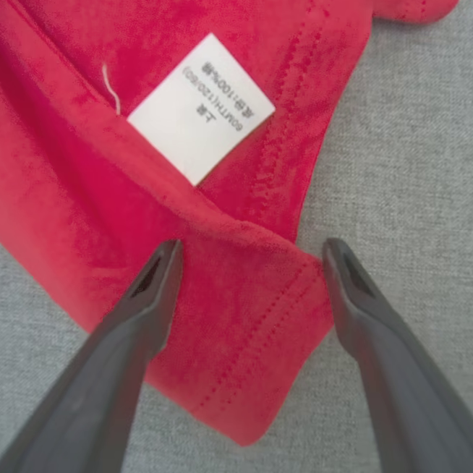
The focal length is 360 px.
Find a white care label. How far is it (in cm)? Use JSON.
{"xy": [205, 108], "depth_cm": 9.6}
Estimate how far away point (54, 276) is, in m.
0.10
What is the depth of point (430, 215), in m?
0.11
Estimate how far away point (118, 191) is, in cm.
10.5
